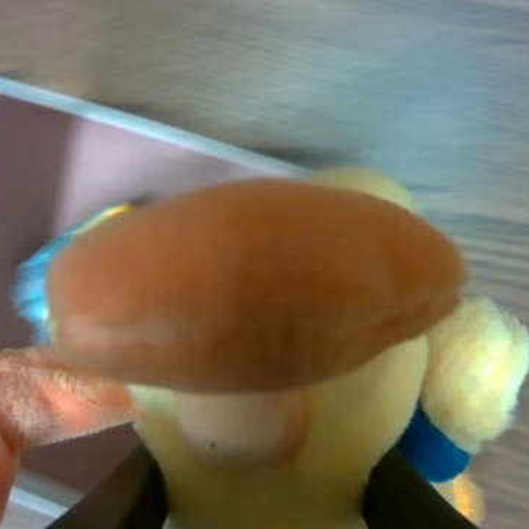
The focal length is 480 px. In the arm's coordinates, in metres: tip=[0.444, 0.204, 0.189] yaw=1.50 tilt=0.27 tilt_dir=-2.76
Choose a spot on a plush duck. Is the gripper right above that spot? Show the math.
Plush duck: at (262, 322)
Where the gripper would land: (259, 437)
Error right in the image: about 0.004 m
Error up in the image: about 0.031 m
Image right, in the arm's axes = (cos(yaw), sin(yaw)) = (cos(1.50), sin(1.50)) = (0.071, 0.997)
Image up, in the arm's axes = (-sin(yaw), cos(yaw)) = (-0.997, 0.071)
Move = error right * image right + error up * image up = 0.004 * (0.071, 0.997) + 0.031 * (-0.997, 0.071) = (-0.031, 0.006) m
New position = tip + move = (0.444, 0.204) + (-0.031, 0.006) = (0.413, 0.210) m
Length of the move = sqrt((-0.031)^2 + 0.006^2) = 0.032 m
Lined up (within 0.02 m)? 0.032 >= 0.02, so no
